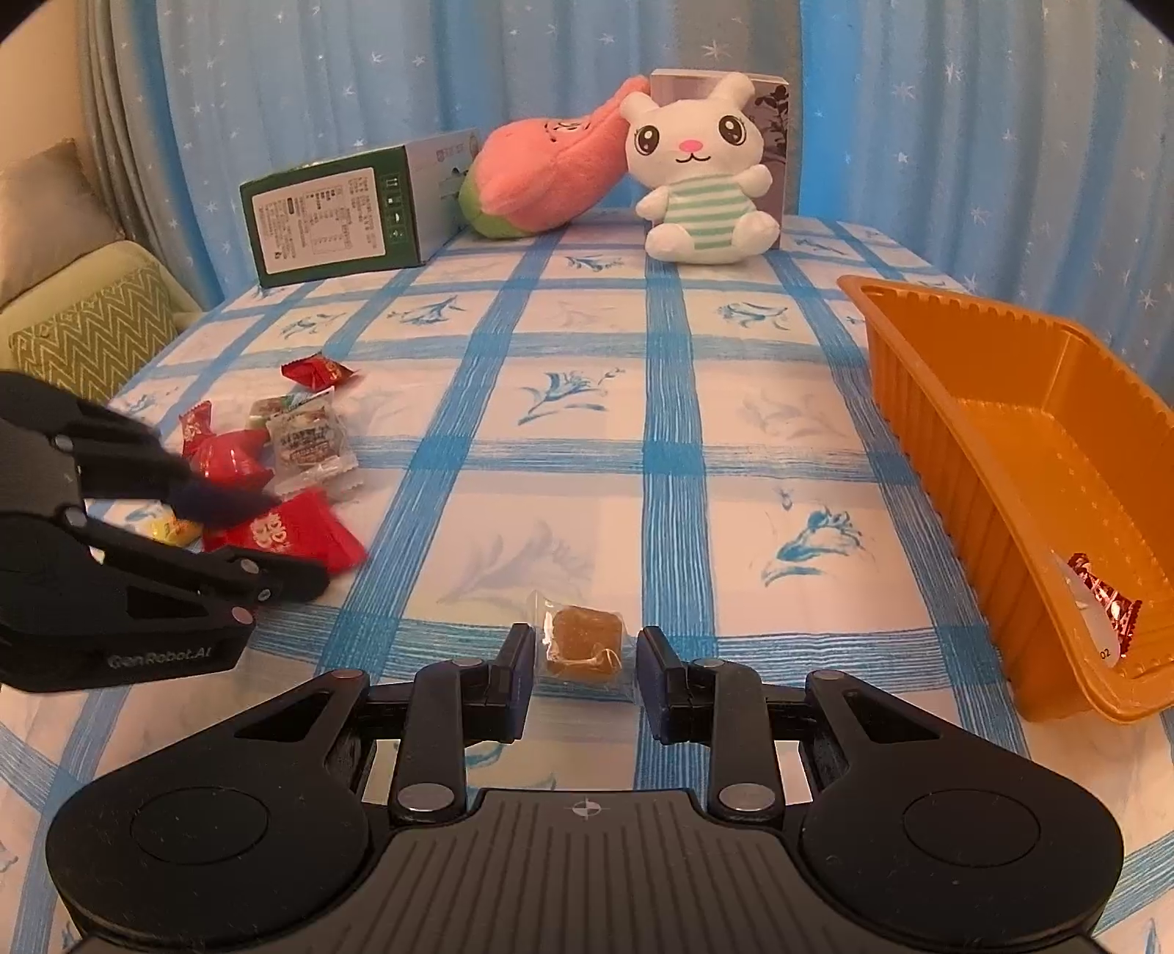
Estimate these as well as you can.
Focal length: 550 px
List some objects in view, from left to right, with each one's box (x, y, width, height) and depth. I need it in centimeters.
1. yellow wrapped candy: [150, 514, 52, 33]; 22.2 cm
2. red wrapped candy: [179, 401, 35, 57]; 28.1 cm
3. red wrapped candy: [189, 429, 84, 61]; 23.4 cm
4. red wrapped candy: [203, 489, 164, 86]; 20.5 cm
5. green cardboard box: [241, 129, 237, 159]; 44.6 cm
6. red wrapped candy: [280, 352, 74, 40]; 31.7 cm
7. pink plush toy: [459, 76, 190, 162]; 46.1 cm
8. white rabbit plush toy: [621, 73, 159, 191]; 38.9 cm

